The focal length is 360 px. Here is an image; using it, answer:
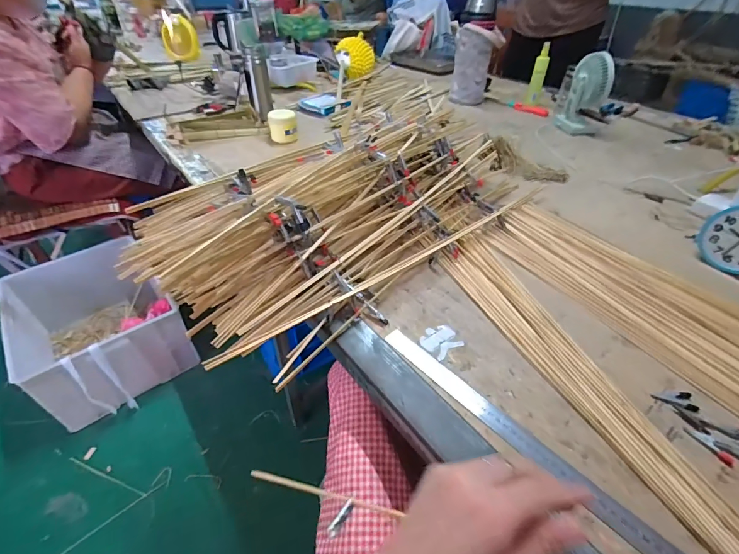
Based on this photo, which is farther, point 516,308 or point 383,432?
point 516,308

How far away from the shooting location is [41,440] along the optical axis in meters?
1.047

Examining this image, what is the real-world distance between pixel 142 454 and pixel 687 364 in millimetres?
1270

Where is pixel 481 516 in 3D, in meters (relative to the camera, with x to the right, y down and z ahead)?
(0.062, 0.132, 0.199)

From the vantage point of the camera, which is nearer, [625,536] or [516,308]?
[625,536]

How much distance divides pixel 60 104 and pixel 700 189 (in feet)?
5.783

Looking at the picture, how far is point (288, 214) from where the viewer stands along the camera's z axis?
1.702 feet

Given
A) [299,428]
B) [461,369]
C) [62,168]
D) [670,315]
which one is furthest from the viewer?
[62,168]

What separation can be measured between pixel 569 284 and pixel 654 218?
0.364 meters

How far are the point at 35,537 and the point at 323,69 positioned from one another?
6.327ft

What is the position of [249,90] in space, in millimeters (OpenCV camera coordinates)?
(-391, -606, 1172)

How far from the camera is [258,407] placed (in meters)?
1.113

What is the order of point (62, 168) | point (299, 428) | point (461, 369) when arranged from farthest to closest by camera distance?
1. point (62, 168)
2. point (299, 428)
3. point (461, 369)

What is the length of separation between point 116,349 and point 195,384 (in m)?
0.264

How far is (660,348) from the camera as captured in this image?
1.672 feet

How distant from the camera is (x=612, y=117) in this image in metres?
1.259

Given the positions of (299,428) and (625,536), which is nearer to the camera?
(625,536)

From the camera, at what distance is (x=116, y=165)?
1321 millimetres

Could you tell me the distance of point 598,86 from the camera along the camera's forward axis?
1.036 meters

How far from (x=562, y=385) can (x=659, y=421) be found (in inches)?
4.25

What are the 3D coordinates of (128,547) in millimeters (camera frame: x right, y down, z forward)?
(-578, 647, 861)

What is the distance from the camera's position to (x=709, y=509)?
13.90 inches

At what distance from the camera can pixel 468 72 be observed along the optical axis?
129.1cm
